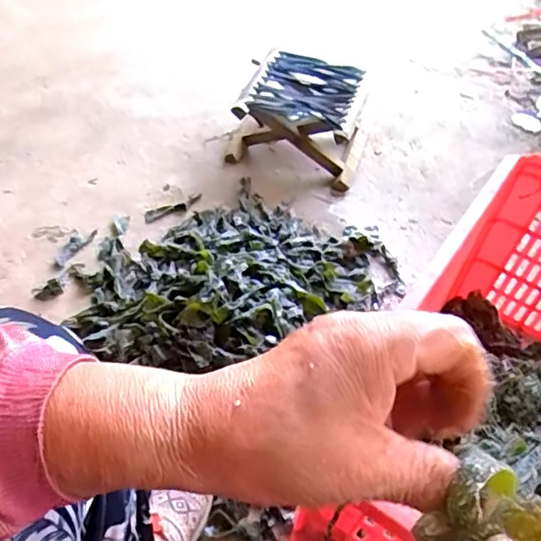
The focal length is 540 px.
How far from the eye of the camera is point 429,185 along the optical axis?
44.30 inches

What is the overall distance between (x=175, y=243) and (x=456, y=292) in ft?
1.527

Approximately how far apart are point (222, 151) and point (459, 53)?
2.712ft

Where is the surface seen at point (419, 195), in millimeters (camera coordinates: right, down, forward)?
(305, -154, 1097)

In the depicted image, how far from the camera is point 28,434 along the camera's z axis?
0.183m

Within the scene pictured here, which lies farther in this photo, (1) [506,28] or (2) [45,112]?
(1) [506,28]

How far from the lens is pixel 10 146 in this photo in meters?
1.134

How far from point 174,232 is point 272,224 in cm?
17.2

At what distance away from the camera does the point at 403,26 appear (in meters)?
1.561

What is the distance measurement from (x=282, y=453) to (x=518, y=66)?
1.601m

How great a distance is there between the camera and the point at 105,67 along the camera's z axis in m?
1.334

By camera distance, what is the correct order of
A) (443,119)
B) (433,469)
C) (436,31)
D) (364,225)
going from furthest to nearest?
(436,31) → (443,119) → (364,225) → (433,469)

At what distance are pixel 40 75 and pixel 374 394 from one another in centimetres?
130.5

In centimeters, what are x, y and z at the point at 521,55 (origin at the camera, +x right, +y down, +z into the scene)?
(71.9, -61.7, 153.4)

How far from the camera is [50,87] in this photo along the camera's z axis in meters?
1.237

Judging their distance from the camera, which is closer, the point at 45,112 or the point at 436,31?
the point at 45,112

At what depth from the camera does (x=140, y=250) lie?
873mm

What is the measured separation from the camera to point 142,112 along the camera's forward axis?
1.219m

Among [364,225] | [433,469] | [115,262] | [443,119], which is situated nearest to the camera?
[433,469]

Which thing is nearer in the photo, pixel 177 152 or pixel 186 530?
pixel 186 530

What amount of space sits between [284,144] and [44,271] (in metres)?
0.525

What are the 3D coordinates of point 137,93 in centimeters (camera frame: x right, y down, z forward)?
(-30.6, -40.8, 123.4)

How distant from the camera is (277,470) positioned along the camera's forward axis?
0.567 ft
